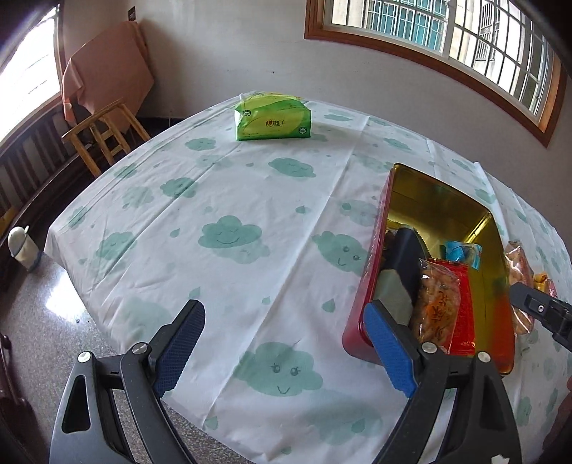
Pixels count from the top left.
Measured from the camera, point column 160, row 262 is 20 centimetres away.
The z-distance from the camera to point column 153, row 269 is 20 centimetres.
Point column 384, row 213 sits 19 centimetres from the camera.
Out of point column 327, row 57 and point column 272, row 227, the one further from the camera is point column 327, row 57.
Point column 221, row 406 is at a depth of 13 centimetres.
The Euclidean distance from point column 272, row 227 to point column 153, row 269 measures 14 centimetres.
